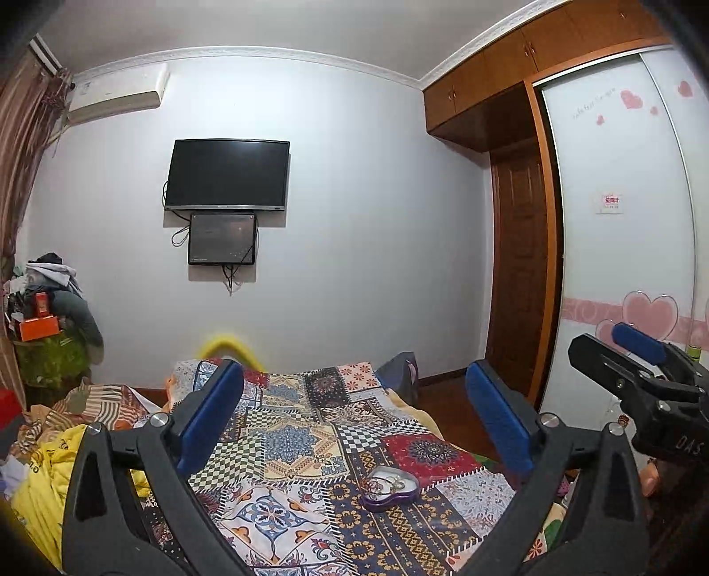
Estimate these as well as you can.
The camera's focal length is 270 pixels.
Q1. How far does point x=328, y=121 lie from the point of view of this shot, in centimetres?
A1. 160.5 cm

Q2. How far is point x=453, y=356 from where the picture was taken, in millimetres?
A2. 2185 mm

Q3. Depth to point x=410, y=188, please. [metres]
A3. 1.874 m

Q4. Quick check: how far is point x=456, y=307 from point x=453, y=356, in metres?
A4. 0.434 m

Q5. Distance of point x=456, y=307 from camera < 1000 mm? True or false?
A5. false

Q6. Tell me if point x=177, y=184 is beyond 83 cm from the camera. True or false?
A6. true

